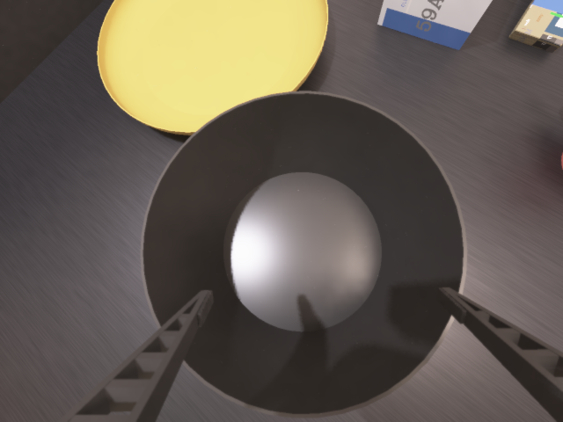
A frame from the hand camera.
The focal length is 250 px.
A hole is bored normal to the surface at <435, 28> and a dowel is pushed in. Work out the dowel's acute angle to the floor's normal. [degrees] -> 90
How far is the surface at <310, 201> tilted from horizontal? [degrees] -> 0
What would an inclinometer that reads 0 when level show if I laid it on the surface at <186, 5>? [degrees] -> 0
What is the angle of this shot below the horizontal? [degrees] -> 75
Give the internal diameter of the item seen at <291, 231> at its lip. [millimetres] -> 183
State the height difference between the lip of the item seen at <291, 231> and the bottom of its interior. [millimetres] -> 96
